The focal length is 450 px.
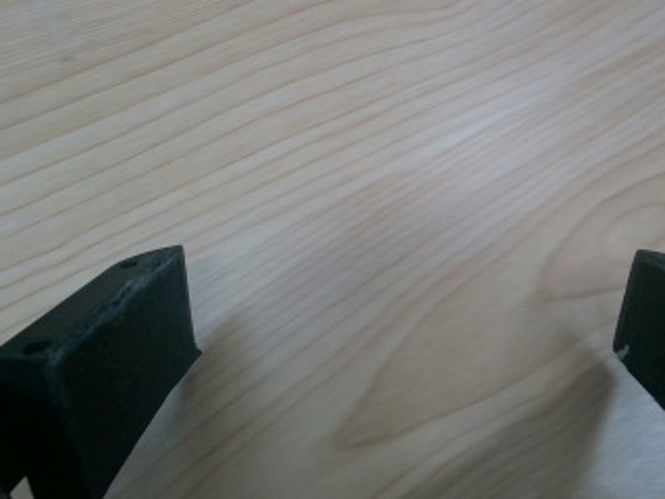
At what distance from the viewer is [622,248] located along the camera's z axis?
11.2 centimetres

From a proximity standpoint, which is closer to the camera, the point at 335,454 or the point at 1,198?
the point at 335,454

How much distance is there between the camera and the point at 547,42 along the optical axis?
146 mm

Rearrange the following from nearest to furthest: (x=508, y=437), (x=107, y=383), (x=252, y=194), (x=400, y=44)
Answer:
(x=107, y=383), (x=508, y=437), (x=252, y=194), (x=400, y=44)

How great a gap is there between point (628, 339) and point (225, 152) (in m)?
0.111

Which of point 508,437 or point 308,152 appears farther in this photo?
point 308,152

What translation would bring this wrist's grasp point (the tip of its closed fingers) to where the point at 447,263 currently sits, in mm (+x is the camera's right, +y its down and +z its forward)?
(12, -4, 1)

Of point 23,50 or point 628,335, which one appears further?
point 23,50

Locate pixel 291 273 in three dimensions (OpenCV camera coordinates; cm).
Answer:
(-1.0, 0.6, 11.5)

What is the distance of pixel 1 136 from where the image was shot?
0.454ft

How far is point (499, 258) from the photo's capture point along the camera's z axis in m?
0.113

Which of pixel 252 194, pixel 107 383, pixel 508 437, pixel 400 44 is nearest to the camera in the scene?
pixel 107 383

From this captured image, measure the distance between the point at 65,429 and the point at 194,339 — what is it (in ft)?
0.142

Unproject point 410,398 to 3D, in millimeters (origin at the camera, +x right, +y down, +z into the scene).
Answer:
(17, 33, 100)

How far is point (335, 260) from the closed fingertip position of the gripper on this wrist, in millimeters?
17

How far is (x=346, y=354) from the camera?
105mm

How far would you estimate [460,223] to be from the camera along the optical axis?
11.8 cm

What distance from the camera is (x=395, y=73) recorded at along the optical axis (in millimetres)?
142

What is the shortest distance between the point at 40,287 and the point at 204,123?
6.2 centimetres

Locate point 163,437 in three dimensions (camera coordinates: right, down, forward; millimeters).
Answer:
(-36, 41, 100)

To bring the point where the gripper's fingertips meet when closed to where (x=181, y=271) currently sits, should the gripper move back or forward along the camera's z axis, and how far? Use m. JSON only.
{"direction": "back", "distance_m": 0.026}

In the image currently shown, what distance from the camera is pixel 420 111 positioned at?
13.5cm

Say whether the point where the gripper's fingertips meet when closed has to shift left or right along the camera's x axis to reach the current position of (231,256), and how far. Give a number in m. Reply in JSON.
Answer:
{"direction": "left", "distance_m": 0.043}

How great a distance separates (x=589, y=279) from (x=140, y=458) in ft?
0.368

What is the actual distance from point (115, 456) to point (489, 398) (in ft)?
0.241

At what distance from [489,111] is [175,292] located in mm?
104

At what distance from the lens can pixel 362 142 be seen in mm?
131
